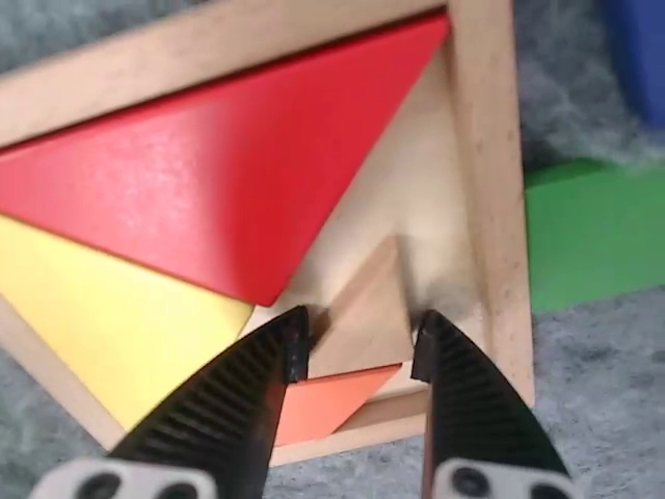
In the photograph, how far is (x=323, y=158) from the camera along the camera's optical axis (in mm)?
94

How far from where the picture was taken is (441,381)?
3.83 inches

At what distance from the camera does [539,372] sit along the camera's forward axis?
0.479ft

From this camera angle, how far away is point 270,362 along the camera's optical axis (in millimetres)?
104

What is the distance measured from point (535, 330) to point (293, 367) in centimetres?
7.0

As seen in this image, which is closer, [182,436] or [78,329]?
[182,436]

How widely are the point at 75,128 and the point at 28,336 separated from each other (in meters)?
0.055

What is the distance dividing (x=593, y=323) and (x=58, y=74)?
5.63 inches

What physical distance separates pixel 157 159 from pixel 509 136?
7.0cm

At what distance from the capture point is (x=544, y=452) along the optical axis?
0.262 feet

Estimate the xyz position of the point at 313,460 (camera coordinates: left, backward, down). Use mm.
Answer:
(5, -171, 78)

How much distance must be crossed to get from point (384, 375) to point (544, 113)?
82mm

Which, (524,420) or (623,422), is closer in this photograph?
(524,420)

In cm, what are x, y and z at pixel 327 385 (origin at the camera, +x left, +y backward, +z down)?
(0.0, -13.8, 4.1)

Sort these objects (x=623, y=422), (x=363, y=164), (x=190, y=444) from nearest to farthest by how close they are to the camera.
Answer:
(x=190, y=444) < (x=363, y=164) < (x=623, y=422)

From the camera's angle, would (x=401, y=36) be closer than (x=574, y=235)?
Yes

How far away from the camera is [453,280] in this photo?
12.5cm

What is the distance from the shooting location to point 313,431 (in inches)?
5.89

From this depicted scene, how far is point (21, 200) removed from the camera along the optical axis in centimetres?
9.4

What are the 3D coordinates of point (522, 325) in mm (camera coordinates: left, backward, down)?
(-52, -127, 22)

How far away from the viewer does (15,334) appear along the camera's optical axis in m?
0.112

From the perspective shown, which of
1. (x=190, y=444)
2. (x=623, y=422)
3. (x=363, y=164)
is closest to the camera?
(x=190, y=444)
